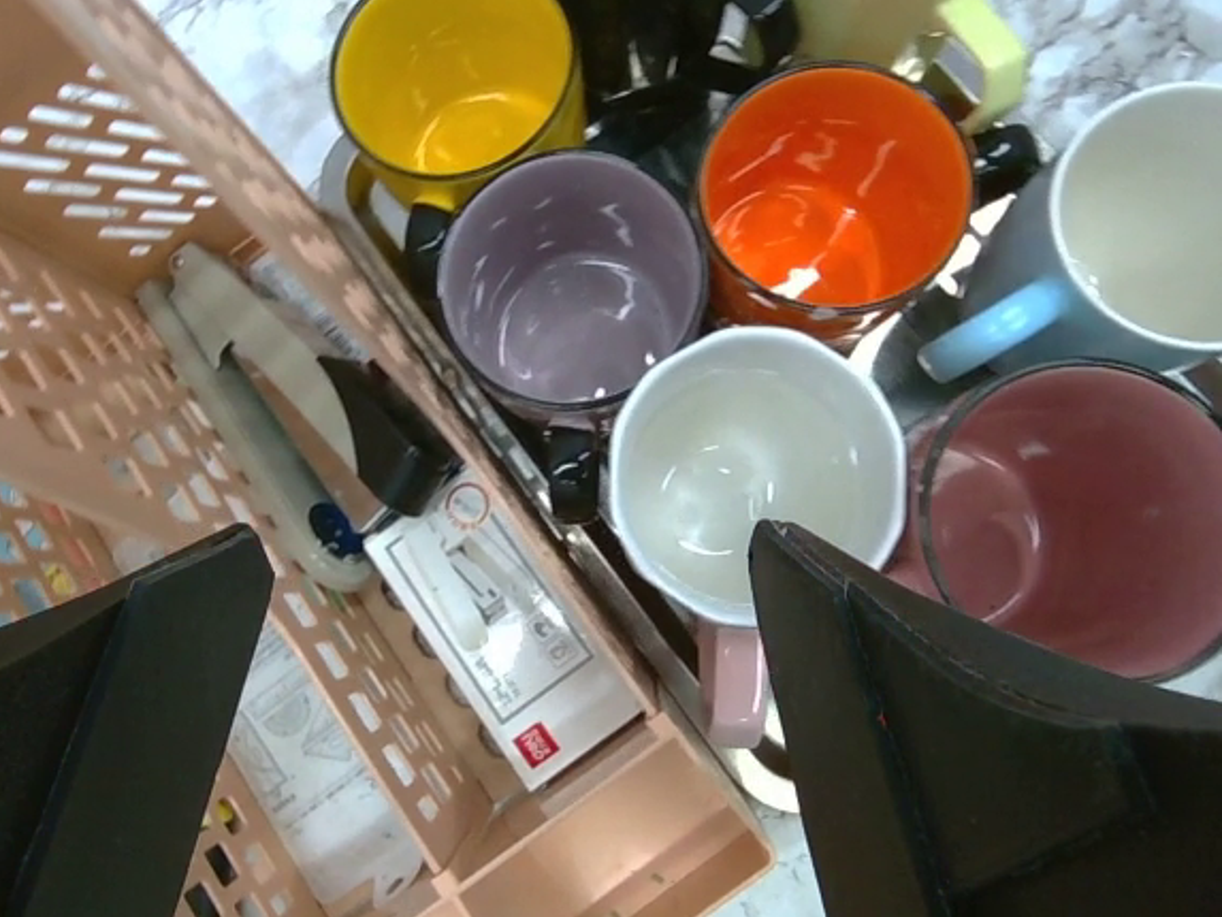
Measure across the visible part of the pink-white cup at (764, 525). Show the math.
True size ≈ 7.7 cm
Edges: (646, 581), (905, 459)
Apparent size = √((905 - 646)² + (581 - 459)²) = 286 px
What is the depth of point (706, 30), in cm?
30.8
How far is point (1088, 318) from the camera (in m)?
0.240
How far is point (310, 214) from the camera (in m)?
0.319
